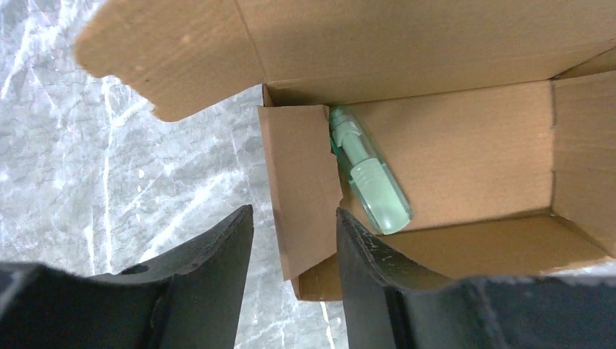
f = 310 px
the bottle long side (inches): 3.4
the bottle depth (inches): 7.5
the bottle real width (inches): 1.0
